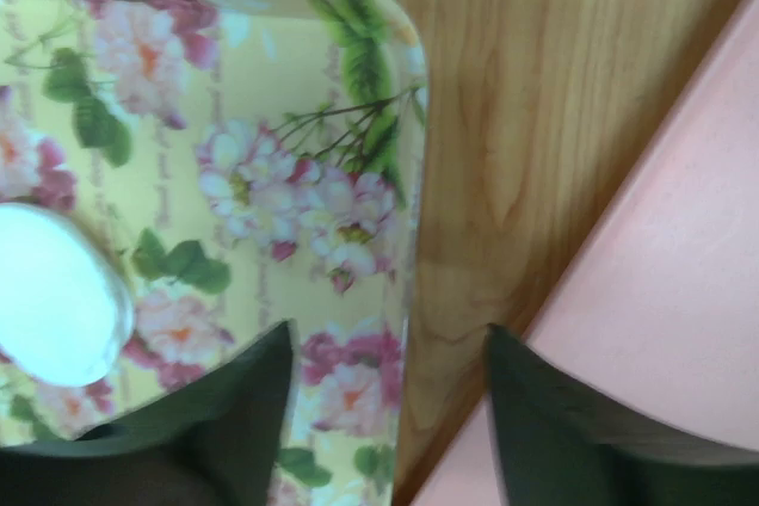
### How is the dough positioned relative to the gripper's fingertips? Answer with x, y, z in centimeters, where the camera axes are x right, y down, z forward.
(-12.4, -0.9, 3.6)

